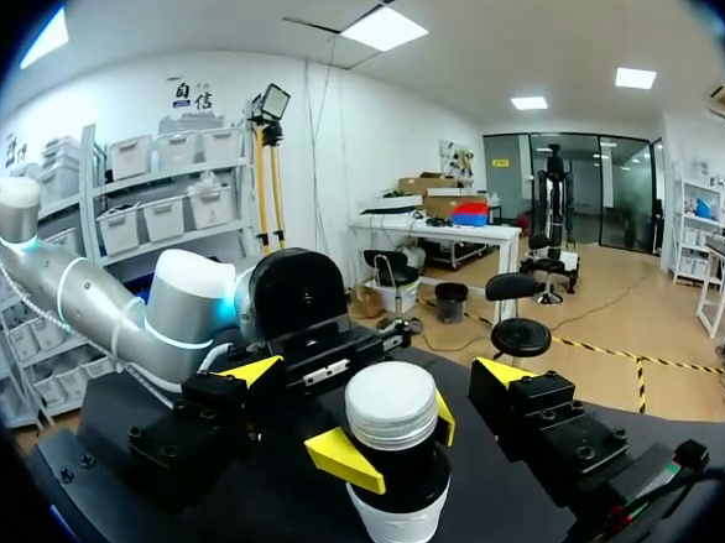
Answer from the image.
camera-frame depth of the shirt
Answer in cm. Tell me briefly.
This photo doesn't show any shirt.
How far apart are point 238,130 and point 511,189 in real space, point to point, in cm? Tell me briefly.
It's about 518 cm.
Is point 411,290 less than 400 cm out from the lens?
Yes.
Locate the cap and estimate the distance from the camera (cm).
392,405, 9 cm
